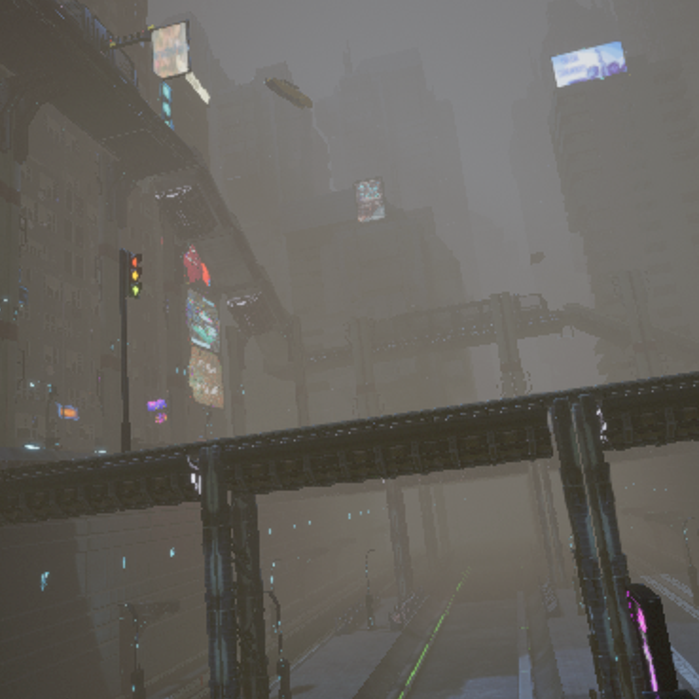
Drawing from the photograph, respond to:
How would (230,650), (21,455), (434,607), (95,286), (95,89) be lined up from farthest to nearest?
(95,286), (434,607), (95,89), (21,455), (230,650)

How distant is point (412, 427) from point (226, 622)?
32.4ft

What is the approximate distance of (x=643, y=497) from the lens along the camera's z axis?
240 feet

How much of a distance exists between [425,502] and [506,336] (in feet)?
76.6

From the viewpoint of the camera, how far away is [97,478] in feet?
79.4

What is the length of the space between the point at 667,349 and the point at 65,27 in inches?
2462

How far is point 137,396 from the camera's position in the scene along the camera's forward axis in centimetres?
5991

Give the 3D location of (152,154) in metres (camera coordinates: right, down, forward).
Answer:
(-15.66, -15.59, 50.01)

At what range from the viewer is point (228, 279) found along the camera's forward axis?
207 feet

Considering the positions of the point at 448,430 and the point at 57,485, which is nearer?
the point at 448,430

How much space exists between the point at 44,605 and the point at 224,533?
15.4 metres

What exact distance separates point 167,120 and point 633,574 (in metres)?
57.0

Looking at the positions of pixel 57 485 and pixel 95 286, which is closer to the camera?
pixel 57 485

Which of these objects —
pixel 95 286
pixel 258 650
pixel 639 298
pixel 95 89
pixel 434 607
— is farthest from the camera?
pixel 639 298

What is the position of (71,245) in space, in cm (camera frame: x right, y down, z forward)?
(-2465, -920, 5572)

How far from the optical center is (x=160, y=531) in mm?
41677

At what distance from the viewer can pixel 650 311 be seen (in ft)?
253

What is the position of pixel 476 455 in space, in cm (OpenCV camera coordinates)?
(448, 373, 2086)

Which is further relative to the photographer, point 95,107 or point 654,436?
point 95,107

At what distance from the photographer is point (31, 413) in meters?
47.7

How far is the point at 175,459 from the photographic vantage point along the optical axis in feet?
76.4

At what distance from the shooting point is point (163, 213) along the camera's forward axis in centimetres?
5522

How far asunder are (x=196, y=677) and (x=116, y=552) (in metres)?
9.08
